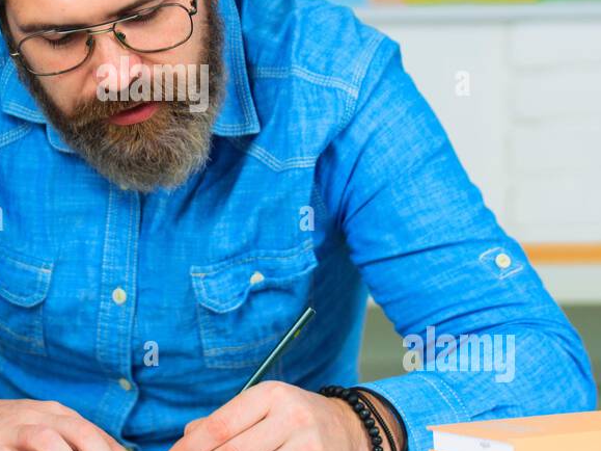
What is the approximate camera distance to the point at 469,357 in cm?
124

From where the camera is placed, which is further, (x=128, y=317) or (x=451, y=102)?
(x=451, y=102)

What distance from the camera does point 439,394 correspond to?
1175 mm

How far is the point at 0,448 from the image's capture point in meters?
1.05

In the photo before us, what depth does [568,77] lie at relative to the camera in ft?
8.75

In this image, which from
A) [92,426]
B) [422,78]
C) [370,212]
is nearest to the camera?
[92,426]

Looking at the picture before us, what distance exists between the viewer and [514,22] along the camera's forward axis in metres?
2.64

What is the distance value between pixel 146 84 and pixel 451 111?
57.9 inches

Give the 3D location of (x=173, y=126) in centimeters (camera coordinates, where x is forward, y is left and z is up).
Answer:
(128, 11, 9)

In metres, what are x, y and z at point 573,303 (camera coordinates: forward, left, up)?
(2.39, -0.44, -0.13)

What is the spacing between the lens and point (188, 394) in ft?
4.68

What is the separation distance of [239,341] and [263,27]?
31 centimetres

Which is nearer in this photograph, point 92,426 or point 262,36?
point 92,426

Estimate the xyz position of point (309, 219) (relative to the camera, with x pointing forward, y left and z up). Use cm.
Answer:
(140, -1, 1)

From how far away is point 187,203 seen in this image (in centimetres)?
139

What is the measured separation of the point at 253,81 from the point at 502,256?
30 centimetres

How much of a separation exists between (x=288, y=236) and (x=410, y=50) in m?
1.30

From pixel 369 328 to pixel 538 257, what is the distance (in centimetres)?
33

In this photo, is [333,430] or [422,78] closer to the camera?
[333,430]

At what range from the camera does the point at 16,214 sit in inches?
54.6

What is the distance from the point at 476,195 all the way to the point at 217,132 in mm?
250

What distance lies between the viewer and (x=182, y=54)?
1271 millimetres

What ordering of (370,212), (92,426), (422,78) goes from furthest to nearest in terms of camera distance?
(422,78) → (370,212) → (92,426)
